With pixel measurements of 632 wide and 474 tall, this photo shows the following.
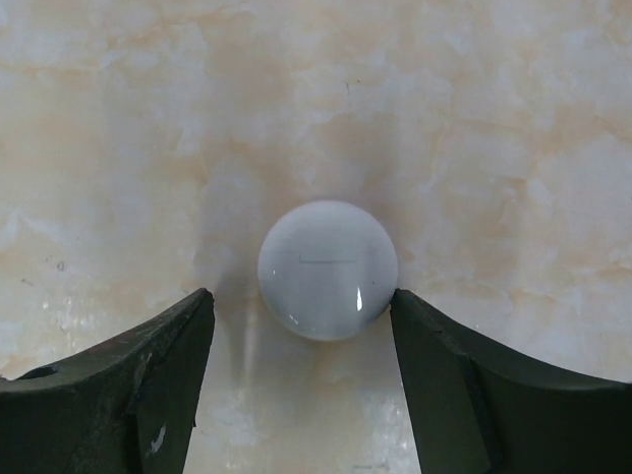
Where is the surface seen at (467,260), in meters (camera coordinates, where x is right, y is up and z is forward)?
(0.059, -0.009, 0.154)

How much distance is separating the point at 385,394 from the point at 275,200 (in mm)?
86

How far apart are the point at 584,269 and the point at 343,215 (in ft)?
0.33

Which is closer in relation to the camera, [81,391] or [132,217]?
[81,391]

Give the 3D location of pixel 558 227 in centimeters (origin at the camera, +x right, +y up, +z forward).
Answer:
(9.4, 0.4, 15.4)

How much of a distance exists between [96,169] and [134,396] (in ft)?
0.33

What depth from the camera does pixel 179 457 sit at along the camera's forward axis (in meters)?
0.11

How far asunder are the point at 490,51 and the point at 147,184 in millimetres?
140

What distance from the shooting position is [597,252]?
15.4 centimetres

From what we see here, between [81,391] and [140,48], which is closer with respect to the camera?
[81,391]

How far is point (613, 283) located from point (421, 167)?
0.09 m

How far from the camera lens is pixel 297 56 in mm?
151

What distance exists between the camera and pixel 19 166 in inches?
5.92

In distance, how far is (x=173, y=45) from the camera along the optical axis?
15.0 cm

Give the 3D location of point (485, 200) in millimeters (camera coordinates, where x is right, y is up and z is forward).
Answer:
(65, 14, 153)

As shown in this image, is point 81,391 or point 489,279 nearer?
point 81,391

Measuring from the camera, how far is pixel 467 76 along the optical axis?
0.499ft

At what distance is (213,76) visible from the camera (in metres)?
0.15

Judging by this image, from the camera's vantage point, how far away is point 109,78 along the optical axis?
0.15 meters

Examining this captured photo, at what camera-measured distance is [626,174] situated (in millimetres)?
154

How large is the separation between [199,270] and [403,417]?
9.8 cm
